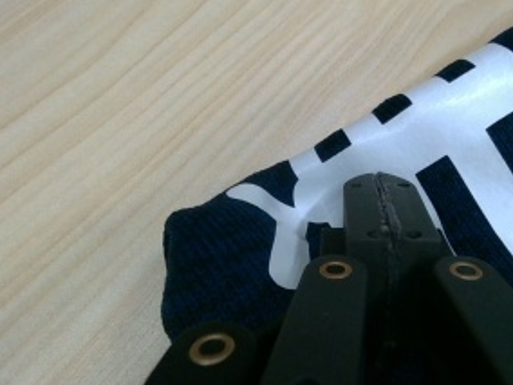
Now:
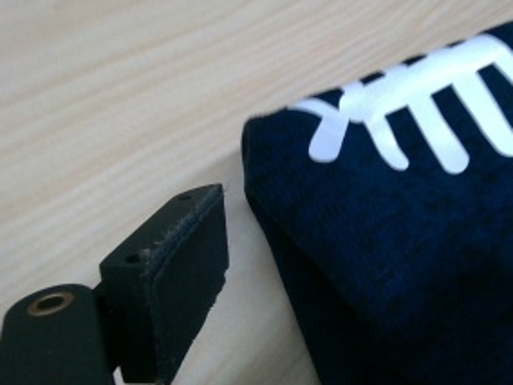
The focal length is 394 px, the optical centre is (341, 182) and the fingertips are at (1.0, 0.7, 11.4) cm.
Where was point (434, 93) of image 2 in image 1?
[420, 170]
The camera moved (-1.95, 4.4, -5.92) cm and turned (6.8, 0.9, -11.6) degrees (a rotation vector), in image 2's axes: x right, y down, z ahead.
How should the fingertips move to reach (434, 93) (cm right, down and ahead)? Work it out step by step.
Same point in image 1: (420, 170)
Lens distortion: small
With the camera's turn undone = (420, 170) rotated by (-6.8, -0.9, 11.6) degrees = (410, 232)
Disparity in y = 232 - 93 = 139 px
Pixels from centre = 232 - 182 = 50 px
Depth = (focal length * move down - pixels from centre * move ahead) / disparity = (394 * 4.4 - 50 * (-5.92)) / 139 = (1733.6 - (-296)) / 139 = 2029.6 / 139 = 14.6 cm
Right of the camera = (x - centre x) * depth / focal length = (434 - 341) * 14.6 / 394 = 3.4 cm
Down from the camera = (y - centre y) * depth / focal length = (93 - 182) * 14.6 / 394 = -3.3 cm
Offset = (right, down, depth) - fingertips = (3.4, -3.3, 14.6) - (1.0, 0.7, 11.4) = (2.4, -4.0, 3.2) cm
Between the fingers? no
